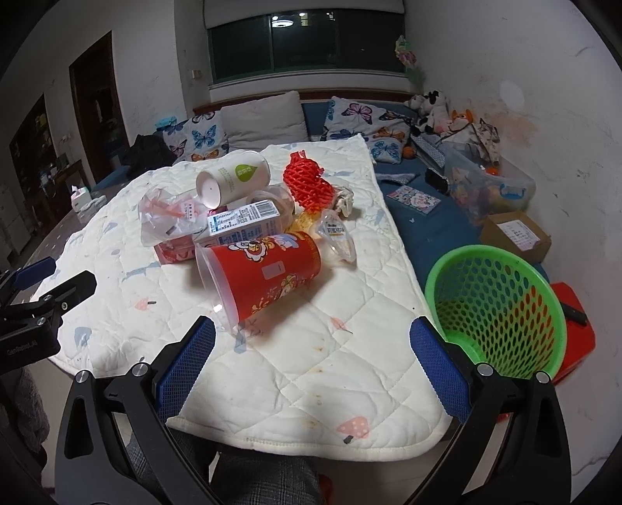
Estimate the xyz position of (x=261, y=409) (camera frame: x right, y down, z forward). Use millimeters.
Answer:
(-43, 133, 165)

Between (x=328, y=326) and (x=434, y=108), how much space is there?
164.6 cm

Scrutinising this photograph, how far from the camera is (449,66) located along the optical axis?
42.01 inches

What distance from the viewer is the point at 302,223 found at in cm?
34.2

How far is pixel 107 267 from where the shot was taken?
12.37 inches

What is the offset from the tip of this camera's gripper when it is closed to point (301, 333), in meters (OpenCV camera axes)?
(-0.013, 0.044, 0.094)

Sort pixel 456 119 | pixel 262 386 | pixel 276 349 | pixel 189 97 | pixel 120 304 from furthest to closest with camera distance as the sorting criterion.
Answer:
pixel 189 97 > pixel 456 119 > pixel 120 304 > pixel 276 349 > pixel 262 386

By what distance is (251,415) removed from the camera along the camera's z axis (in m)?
0.16

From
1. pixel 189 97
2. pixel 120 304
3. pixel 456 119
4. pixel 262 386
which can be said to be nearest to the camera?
pixel 262 386

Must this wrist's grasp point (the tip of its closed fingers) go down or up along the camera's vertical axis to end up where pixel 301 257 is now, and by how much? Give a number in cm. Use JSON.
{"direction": "up", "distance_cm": 3.0}

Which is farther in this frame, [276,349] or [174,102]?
[174,102]

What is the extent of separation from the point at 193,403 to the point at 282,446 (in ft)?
0.29

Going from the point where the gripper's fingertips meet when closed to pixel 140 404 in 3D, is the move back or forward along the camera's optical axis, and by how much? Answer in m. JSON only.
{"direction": "back", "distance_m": 0.085}

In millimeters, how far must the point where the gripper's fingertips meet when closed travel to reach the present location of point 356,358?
102

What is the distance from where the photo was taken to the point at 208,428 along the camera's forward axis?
0.15m

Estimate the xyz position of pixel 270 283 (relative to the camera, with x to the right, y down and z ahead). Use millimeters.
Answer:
(-38, 29, 211)

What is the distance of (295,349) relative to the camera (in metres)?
0.21

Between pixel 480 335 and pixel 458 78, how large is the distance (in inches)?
60.65

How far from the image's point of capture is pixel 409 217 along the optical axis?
2.912 ft

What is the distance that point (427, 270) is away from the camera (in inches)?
26.77

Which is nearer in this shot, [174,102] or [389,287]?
[389,287]

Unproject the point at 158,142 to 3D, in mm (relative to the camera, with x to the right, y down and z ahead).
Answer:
(-1269, -888, 1516)

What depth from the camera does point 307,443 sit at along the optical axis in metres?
0.14

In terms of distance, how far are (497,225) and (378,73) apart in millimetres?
2024

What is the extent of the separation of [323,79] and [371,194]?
214.6cm

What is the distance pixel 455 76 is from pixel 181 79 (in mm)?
2121
